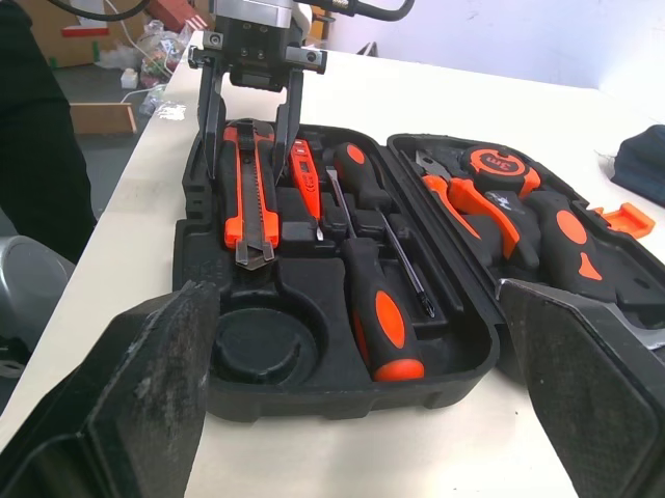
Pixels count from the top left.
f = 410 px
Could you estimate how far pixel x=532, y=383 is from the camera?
It's 8.4 cm away.
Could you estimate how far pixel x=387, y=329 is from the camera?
It's 18.5 cm away.
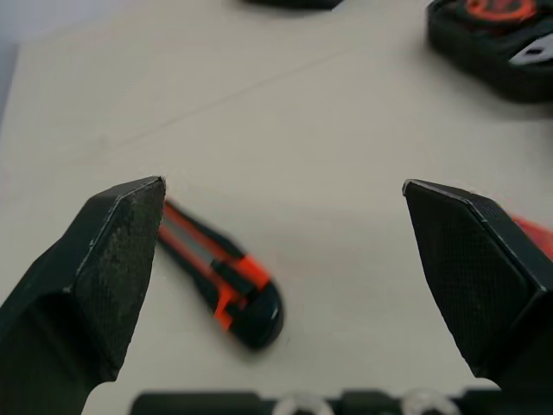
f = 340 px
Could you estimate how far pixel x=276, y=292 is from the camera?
It's 19.7 cm away.
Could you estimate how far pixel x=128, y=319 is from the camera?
It's 7.1 cm away.
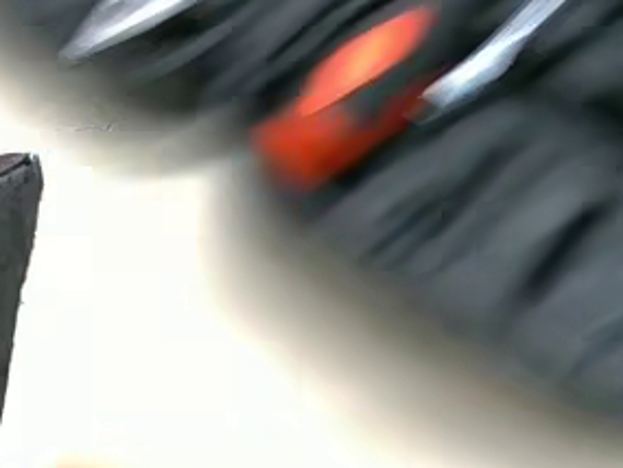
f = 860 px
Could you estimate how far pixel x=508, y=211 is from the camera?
It's 21.4 cm away.
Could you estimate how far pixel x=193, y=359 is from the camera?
It's 21.3 cm away.
